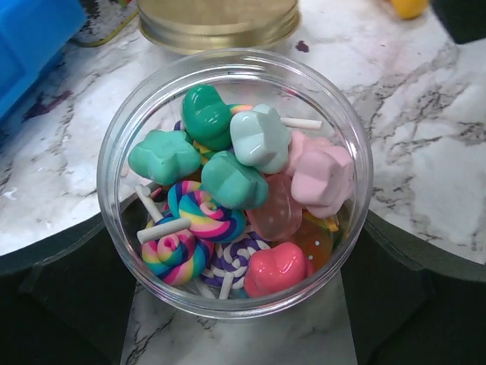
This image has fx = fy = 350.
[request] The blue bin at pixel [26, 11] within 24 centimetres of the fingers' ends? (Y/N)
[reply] Y.
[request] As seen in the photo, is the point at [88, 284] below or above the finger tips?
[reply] Below.
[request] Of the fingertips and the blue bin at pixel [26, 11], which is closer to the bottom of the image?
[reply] The fingertips.
